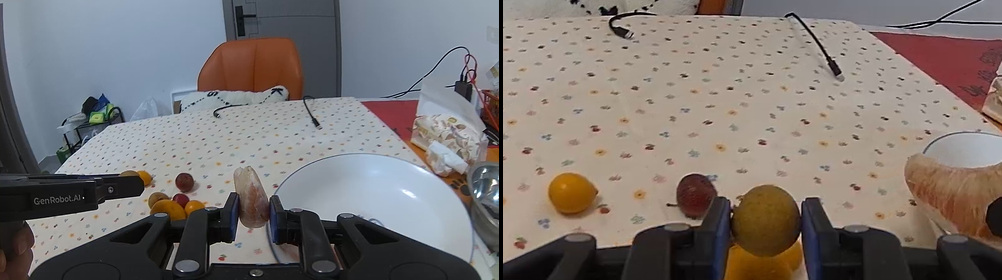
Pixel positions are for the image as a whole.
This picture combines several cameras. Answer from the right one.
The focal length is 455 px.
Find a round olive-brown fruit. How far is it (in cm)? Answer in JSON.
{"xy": [766, 218], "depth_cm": 14.2}
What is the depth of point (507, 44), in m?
0.400
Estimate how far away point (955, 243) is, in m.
0.095
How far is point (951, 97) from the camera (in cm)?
50.3
